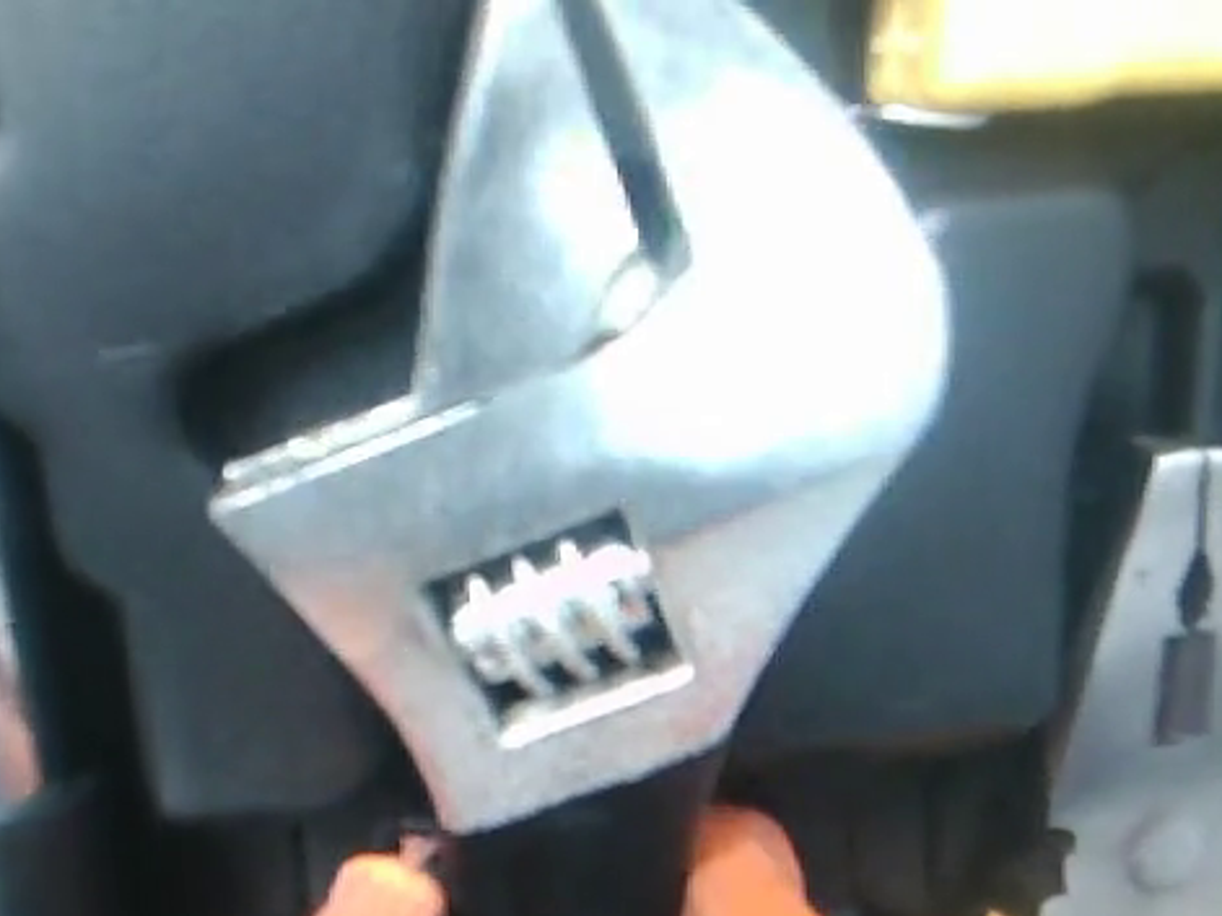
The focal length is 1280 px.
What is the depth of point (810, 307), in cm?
8.9
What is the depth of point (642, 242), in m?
0.089
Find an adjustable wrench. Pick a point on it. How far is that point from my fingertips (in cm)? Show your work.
Where the fingertips would meet: pixel (566, 911), depth ≈ 12.0 cm
Adjustable wrench: pixel (556, 551), depth ≈ 9.5 cm
Ahead = object depth - fingertip depth = 9.5 - 12.0 = -2.5 cm
Right of the fingertips ≈ -0.1 cm
Down from the fingertips ≈ -3.3 cm
Straight-line distance = sqrt(ahead^2 + right^2 + down^2) = sqrt((-2.5)^2 + (-0.1)^2 + (-3.3)^2) = 4.1 cm
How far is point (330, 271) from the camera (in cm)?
9.1
